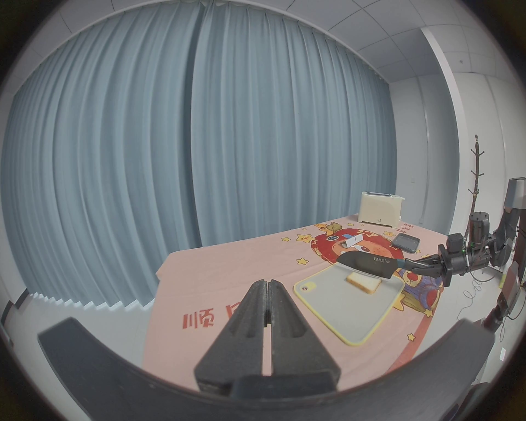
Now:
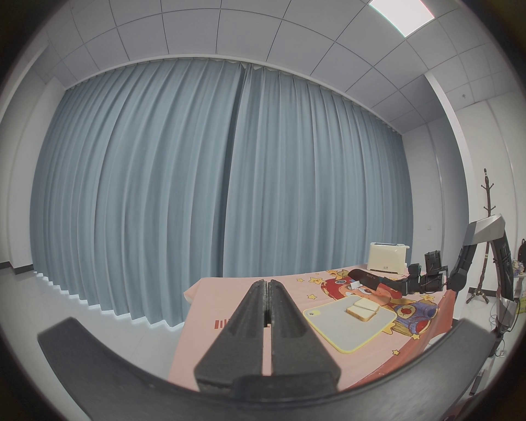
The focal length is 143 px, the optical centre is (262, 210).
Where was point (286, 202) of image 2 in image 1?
[263, 150]
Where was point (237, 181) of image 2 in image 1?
[201, 130]
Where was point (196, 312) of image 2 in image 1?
[161, 305]
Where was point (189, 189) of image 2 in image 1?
[146, 150]
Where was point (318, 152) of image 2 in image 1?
[298, 91]
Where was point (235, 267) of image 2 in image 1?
[213, 229]
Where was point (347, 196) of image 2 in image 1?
[331, 142]
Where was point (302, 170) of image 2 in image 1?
[279, 111]
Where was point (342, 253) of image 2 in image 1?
[327, 202]
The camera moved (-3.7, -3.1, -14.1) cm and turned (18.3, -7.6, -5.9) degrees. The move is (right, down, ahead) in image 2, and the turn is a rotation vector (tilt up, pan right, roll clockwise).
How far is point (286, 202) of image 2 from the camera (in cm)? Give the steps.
In image 1: (263, 150)
Lens distortion: small
Corrected for the turn = (263, 150) rotated by (-18.3, 7.6, 5.9) degrees = (285, 200)
Shift in y = 200 - 202 = -2 px, too small to triangulate
Depth by eye ≈ 124.4 cm
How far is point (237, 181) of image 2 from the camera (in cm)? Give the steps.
In image 1: (201, 130)
Lens distortion: too large to triangulate
Depth by eye ≈ 113.1 cm
